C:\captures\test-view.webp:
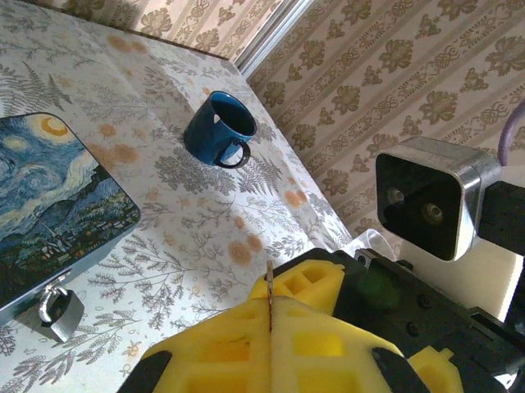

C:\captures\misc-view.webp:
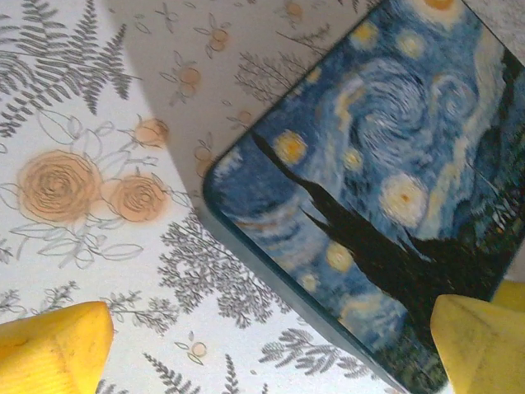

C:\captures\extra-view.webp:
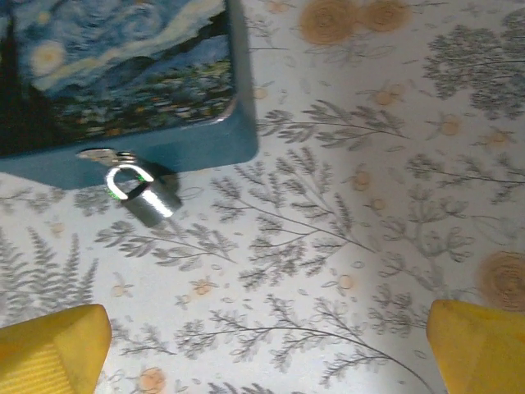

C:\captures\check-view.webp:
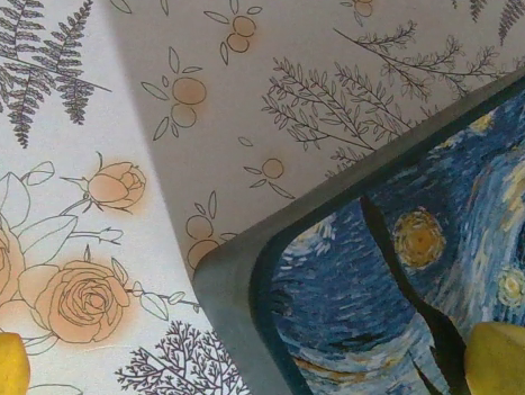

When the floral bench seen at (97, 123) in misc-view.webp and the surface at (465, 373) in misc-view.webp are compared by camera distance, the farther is the floral bench seen at (97, 123) in misc-view.webp.
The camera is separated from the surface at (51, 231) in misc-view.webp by 6.6 inches.
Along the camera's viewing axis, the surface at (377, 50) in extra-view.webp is 9.2 inches out.
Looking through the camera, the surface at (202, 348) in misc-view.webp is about 6.9 inches away.
